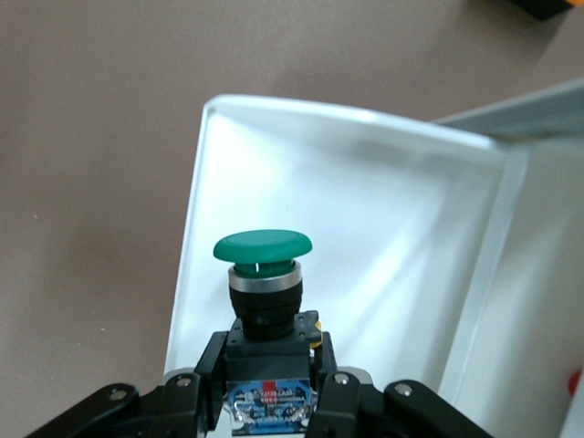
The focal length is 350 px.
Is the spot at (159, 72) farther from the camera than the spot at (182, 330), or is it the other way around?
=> spot at (159, 72)
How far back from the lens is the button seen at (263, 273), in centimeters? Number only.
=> 13.0
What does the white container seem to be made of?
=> Smooth plastic
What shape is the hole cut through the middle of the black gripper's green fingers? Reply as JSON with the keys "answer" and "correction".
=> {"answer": null, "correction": "The gripper's fingers are black, not green, so the question doesn't match the photo."}
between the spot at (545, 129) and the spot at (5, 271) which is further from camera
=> spot at (5, 271)
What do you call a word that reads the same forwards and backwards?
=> A palindrome
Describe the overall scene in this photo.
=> A black robotic gripper reaches in from the bottom of the view, with a mushroom-shaped push button standing between its fingers. Behind it is a white, open container with smooth walls. The surface around the container is plain and brownish-grey.
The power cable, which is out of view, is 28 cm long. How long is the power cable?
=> 28 cm
